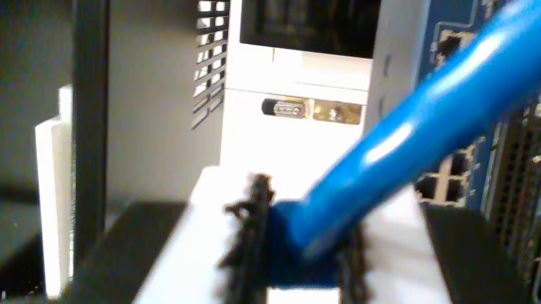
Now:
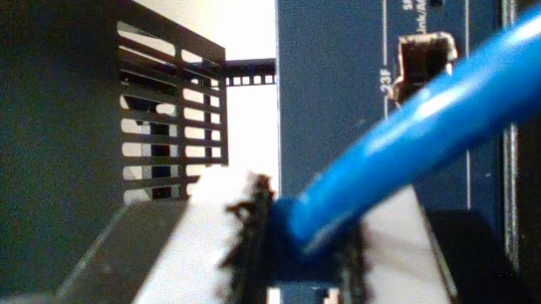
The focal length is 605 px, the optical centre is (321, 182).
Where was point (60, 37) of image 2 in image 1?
out of view
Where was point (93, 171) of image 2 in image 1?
out of view
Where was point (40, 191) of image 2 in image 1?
out of view
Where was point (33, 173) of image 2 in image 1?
out of view
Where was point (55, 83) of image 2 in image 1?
out of view
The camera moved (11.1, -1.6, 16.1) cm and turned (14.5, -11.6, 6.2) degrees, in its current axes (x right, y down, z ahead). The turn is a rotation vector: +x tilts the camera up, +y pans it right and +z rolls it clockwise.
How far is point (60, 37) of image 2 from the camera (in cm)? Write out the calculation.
In image 1: out of view, so can't triangulate
Depth ≈ 30.0 cm
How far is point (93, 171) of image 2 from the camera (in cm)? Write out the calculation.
In image 1: out of view, so can't triangulate
Depth ≈ 32.6 cm
